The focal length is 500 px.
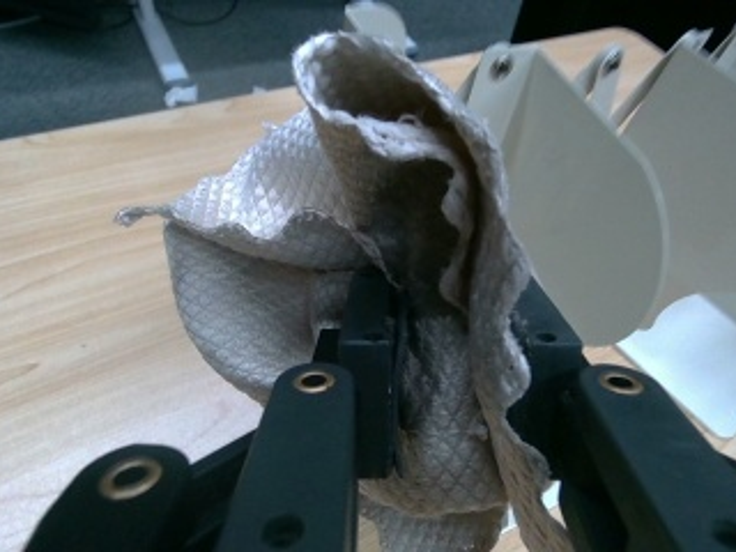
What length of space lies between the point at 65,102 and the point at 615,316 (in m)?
1.47

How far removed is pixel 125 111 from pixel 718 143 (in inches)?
54.08

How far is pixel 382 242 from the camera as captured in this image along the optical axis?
96mm

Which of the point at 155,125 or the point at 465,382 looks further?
the point at 155,125

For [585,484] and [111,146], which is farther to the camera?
[111,146]

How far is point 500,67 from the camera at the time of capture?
18.8cm

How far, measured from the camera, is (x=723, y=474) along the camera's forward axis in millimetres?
52

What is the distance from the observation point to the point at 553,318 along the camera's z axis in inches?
3.23

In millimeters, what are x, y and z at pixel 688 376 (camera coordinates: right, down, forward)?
(191, 59, 287)

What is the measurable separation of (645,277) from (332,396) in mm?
143

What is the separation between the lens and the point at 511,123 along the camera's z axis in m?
0.20

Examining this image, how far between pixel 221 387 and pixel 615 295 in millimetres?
186

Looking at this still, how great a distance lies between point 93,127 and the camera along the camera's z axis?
13.87 inches

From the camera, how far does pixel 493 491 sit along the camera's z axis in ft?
0.27

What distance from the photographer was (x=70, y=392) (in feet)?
0.80

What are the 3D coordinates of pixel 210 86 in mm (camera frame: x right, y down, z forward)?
(-434, -525, 1396)

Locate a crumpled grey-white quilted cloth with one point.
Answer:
(362, 231)
